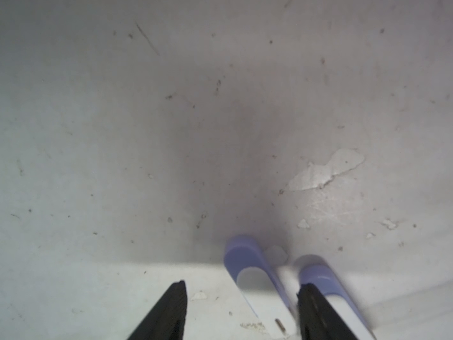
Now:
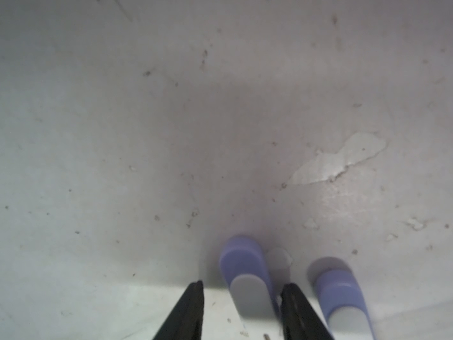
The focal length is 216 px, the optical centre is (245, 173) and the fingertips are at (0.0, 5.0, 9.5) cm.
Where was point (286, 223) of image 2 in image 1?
[283, 224]
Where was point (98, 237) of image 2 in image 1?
[115, 237]
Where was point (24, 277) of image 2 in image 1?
[39, 276]
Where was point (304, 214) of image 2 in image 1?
[298, 216]
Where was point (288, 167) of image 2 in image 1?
[285, 176]
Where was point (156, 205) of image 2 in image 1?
[169, 208]
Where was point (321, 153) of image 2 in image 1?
[312, 164]
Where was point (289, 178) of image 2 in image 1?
[286, 185]
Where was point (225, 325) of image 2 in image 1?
[227, 318]
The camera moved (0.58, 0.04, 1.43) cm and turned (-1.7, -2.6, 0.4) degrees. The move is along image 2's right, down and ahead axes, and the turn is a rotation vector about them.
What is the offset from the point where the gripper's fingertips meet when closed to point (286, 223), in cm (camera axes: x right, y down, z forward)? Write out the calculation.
Match in image 1: (283, 224)
Lens distortion: small
With the camera's turn undone = (283, 224) rotated by (1.7, 2.6, -0.4) degrees = (293, 217)
Disparity in x = 293 - 286 = 7 px, too small to triangulate
Depth ~ 8.7 cm
Right of the camera = (x - centre x) * depth / focal length = (286 - 245) * 8.7 / 216 = 1.7 cm
Down from the camera = (y - centre y) * depth / focal length = (223 - 173) * 8.7 / 216 = 2.0 cm
Offset = (right, down, depth) - fingertips = (1.7, 2.0, 8.7) - (0.0, 5.0, 9.5) = (1.7, -3.0, -0.8) cm
Would closing now pinch that exact spot? no
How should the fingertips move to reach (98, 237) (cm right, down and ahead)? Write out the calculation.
Match in image 1: (115, 237)
Lens distortion: small
With the camera's turn undone = (115, 237) rotated by (1.7, 2.6, -0.4) degrees = (129, 229)
Disparity in x = 129 - 98 = 31 px
Pixels from centre = 129 - 245 = -116 px
Depth = (focal length * move right - pixels from centre * move ahead) / disparity = (216 * 0.58 - (-116) * 1.43) / 31 = (125.28 - (-165.88)) / 31 = 291.16 / 31 = 9.4 cm
Right of the camera ~ -6.4 cm
Down from the camera ~ 2.6 cm
Offset = (right, down, depth) - fingertips = (-6.4, 2.6, 9.4) - (0.0, 5.0, 9.5) = (-6.4, -2.4, -0.1) cm
Would closing now pinch that exact spot? no
